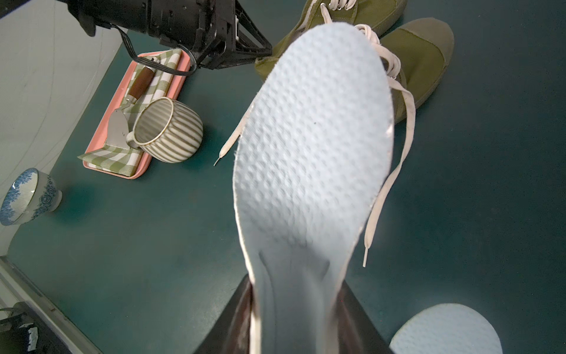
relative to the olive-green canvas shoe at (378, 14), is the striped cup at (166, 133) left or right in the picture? left
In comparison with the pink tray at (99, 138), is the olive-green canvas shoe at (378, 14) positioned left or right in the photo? right
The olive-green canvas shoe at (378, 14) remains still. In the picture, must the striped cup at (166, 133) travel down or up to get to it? up
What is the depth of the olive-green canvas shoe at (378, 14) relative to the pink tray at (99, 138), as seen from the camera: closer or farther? closer
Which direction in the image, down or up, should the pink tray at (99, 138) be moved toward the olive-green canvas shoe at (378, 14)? up
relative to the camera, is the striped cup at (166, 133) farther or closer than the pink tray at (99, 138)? closer
